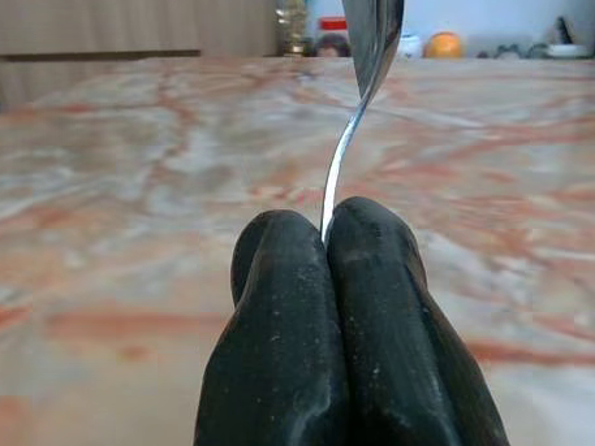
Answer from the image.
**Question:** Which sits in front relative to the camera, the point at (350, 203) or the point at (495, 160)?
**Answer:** Out of the point at (350, 203) and the point at (495, 160), closest to the camera is the point at (350, 203).

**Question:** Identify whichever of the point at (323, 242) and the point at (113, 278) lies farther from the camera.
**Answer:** Between the point at (323, 242) and the point at (113, 278), the more distant from the lens is the point at (113, 278).

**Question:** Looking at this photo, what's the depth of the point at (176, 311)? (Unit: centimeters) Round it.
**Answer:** From the lens, the point at (176, 311) is about 29 cm away.

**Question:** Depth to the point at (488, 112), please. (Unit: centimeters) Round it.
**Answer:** The distance from the camera to the point at (488, 112) comes out to 60 cm.

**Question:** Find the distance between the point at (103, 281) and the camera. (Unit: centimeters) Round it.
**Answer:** From where the picture was taken, the point at (103, 281) is about 32 cm away.

